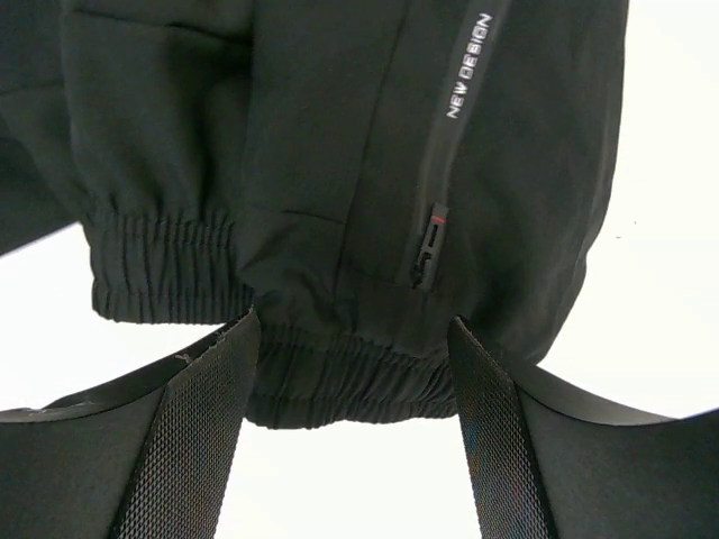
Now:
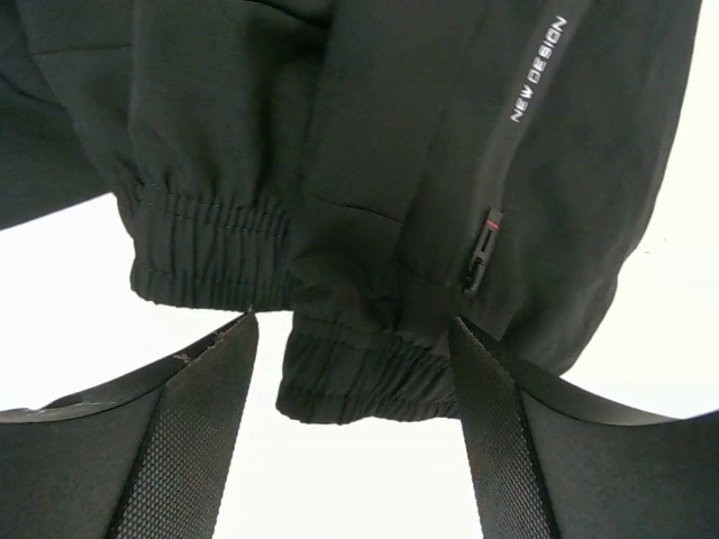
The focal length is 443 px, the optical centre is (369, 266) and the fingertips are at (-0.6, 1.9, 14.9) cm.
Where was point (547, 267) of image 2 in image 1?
[503, 257]
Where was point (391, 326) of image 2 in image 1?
[350, 327]
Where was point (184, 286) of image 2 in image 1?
[142, 303]
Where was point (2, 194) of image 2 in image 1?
out of view
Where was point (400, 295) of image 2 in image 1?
[355, 296]
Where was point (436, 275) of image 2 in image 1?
[385, 273]
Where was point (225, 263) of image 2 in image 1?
[179, 277]
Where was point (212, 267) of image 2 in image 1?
[168, 282]
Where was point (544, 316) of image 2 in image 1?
[506, 306]
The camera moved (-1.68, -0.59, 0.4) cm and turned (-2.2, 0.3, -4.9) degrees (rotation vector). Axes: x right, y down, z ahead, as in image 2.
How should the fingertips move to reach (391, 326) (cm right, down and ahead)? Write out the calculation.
In image 1: (350, 327)
Lens distortion: small
With the camera's turn undone = (350, 327) rotated by (2.2, -0.3, 4.9) degrees = (343, 308)
Parallax in x = 343 - 391 = -48 px
Pixels from centre = 343 - 369 = -26 px
Depth = (focal length * move right - pixels from centre * move ahead) / parallax = (443 * (-1.68) - (-26) * 0.4) / (-48) = (-744.24 - (-10.4)) / (-48) = -733.84 / (-48) = 15.3 cm
Right of the camera = (x - centre x) * depth / focal length = (391 - 369) * 15.3 / 443 = 0.8 cm
Down from the camera = (y - centre y) * depth / focal length = (326 - 266) * 15.3 / 443 = 2.1 cm
From the fingertips = (right, down, depth) - fingertips = (0.8, 2.1, 15.3) - (-0.6, 1.9, 14.9) = (1.4, 0.2, 0.4) cm
Would the fingertips close on that exact spot? yes
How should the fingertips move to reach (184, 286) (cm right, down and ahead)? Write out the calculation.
In image 1: (142, 303)
Lens distortion: small
With the camera's turn undone = (142, 303) rotated by (2.2, -0.3, 4.9) degrees = (138, 266)
Parallax in x = 138 - 184 = -46 px
Pixels from centre = 138 - 369 = -231 px
Depth = (focal length * move right - pixels from centre * move ahead) / parallax = (443 * (-1.68) - (-231) * 0.4) / (-46) = (-744.24 - (-92.4)) / (-46) = -651.84 / (-46) = 14.2 cm
Right of the camera = (x - centre x) * depth / focal length = (184 - 369) * 14.2 / 443 = -5.9 cm
Down from the camera = (y - centre y) * depth / focal length = (286 - 266) * 14.2 / 443 = 0.6 cm
From the fingertips = (right, down, depth) - fingertips = (-5.9, 0.6, 14.2) - (-0.6, 1.9, 14.9) = (-5.3, -1.3, -0.7) cm
Would the fingertips close on that exact spot? no
